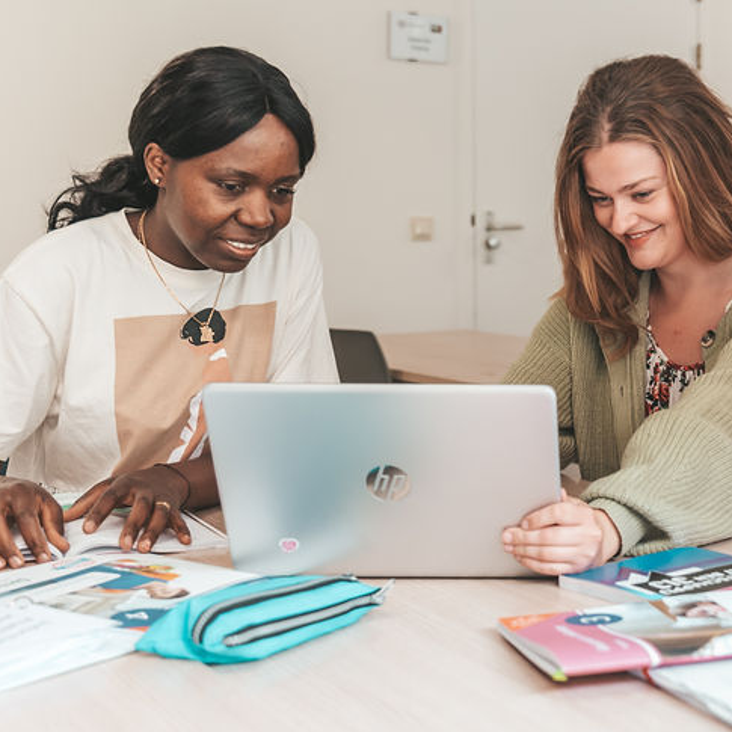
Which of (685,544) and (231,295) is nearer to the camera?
(685,544)

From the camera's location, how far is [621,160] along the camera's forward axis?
1.42 m

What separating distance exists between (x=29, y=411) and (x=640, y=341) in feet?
2.75

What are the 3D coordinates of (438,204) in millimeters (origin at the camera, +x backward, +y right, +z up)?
(-3875, 263, 587)

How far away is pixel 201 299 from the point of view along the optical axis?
4.99 feet

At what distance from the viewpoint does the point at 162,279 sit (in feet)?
4.93

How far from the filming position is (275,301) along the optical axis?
161 centimetres

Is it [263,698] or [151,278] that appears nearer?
[263,698]

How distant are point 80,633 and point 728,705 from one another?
482 millimetres

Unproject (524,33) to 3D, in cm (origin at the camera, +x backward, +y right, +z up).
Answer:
(-394, 59, 124)

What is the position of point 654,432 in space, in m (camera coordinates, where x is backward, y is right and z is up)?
(-1.16, 0.31, -0.07)

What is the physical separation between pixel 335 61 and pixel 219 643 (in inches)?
122

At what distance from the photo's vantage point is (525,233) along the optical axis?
4.00 m

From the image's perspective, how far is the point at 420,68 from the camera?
3785 mm

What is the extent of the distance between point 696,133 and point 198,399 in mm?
766

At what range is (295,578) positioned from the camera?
95 cm

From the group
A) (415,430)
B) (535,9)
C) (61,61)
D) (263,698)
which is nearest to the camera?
(263,698)

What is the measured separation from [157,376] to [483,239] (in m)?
2.63

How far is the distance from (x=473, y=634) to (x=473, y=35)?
3311 mm

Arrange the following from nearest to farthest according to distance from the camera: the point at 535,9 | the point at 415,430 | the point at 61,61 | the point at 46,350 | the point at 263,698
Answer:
the point at 263,698
the point at 415,430
the point at 46,350
the point at 61,61
the point at 535,9

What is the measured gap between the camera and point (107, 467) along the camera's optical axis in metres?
1.49

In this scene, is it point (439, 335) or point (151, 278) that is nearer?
point (151, 278)

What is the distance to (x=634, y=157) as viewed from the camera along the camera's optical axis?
1.41 metres
